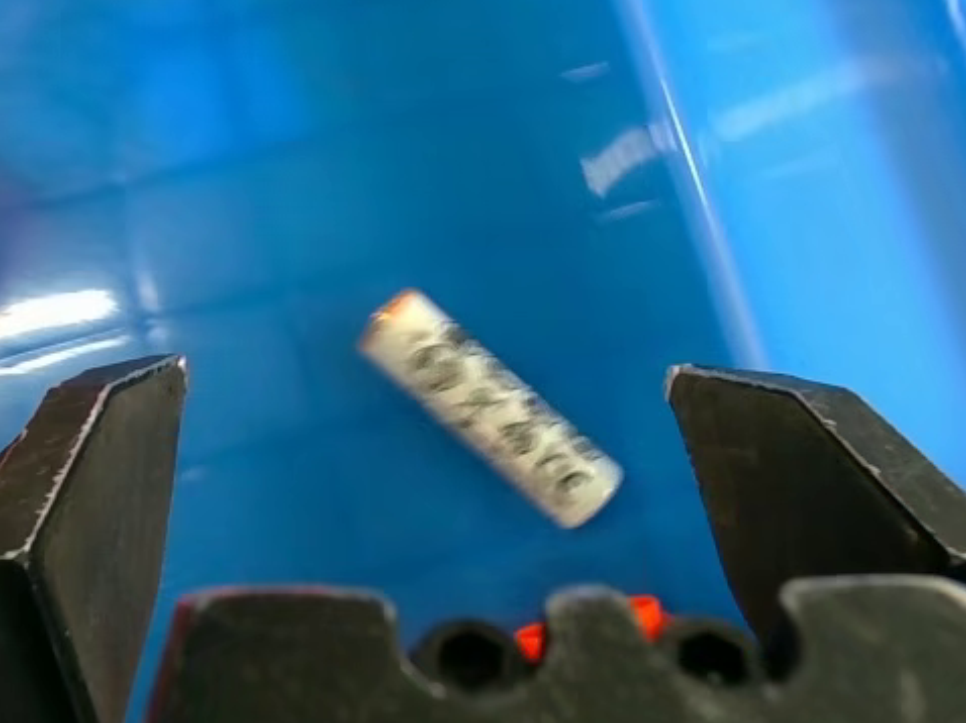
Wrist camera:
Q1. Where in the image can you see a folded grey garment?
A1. There isn't a folded grey garment in this view.

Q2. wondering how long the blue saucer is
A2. This photo doesn't show any blue saucer.

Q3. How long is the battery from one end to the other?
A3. Approx. 5.5 cm.

